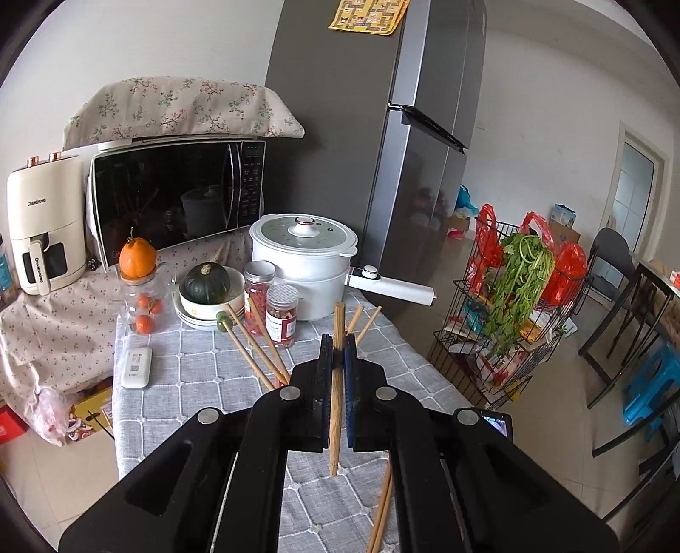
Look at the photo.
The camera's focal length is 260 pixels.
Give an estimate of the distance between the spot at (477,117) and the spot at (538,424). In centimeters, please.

They're about 275.8 centimeters apart.

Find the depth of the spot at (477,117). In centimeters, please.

210.2 centimeters or so.

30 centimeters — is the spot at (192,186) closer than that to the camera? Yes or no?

no

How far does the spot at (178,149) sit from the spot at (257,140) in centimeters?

Straight line: 21.5 centimeters.

